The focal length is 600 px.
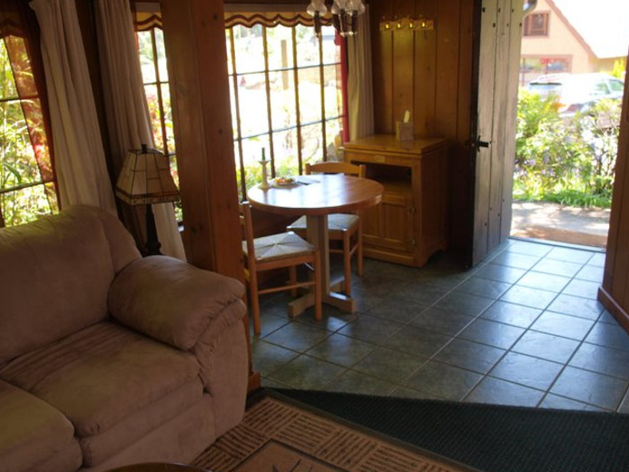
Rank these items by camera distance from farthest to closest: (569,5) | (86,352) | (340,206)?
(569,5)
(340,206)
(86,352)

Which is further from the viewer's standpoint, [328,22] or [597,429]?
[328,22]

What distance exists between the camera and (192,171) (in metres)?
2.70

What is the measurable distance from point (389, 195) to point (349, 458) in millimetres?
2376

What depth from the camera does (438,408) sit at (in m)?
2.76

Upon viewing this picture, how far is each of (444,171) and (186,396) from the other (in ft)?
9.46

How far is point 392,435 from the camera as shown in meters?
2.59

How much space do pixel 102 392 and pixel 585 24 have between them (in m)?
8.75

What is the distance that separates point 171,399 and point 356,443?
0.80m

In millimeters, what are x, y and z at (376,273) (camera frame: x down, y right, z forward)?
(276, 452, 4392)

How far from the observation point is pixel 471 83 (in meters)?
4.12

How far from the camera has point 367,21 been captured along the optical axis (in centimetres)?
468

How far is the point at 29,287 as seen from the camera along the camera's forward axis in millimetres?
2454

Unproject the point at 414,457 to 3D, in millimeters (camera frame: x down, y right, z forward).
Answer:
(897, 404, 2424)

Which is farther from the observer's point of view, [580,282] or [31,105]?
[580,282]

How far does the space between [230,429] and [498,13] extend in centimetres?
324

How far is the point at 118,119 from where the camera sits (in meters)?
3.11

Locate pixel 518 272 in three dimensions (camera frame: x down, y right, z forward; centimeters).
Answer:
(26, 146, 429)

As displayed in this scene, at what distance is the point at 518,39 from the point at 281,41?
1.76 metres

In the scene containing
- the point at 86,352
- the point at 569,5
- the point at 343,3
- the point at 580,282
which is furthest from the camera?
the point at 569,5

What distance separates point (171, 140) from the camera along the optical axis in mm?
3638

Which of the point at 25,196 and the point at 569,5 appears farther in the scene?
the point at 569,5

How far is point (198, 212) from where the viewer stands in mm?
2751
